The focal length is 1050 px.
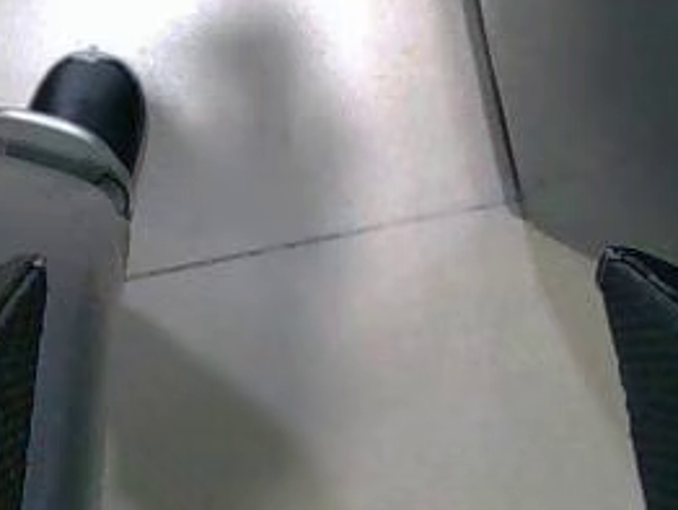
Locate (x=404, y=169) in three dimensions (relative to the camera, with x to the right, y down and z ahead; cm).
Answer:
(3.9, -5.2, 64.4)

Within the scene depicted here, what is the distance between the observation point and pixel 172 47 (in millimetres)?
609

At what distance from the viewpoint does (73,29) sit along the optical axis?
1.963 ft

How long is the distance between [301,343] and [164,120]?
161 mm

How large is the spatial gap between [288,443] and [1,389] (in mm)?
584

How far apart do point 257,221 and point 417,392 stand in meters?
0.147

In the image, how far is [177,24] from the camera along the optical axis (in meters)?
0.606

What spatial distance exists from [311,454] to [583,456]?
17.1 centimetres

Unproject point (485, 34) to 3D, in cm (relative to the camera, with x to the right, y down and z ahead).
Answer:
(8.6, -13.2, 63.2)

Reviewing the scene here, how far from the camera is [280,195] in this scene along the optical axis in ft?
2.090

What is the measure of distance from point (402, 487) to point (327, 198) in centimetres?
19.1

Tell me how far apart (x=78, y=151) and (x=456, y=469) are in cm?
43.6

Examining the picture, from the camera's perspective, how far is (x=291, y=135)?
63.0 cm

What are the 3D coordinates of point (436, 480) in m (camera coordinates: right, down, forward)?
(0.058, 0.140, 0.687)

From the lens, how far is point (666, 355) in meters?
0.105

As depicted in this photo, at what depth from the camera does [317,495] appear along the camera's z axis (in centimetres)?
67.9

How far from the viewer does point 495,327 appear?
671 millimetres

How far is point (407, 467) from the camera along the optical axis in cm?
68.3
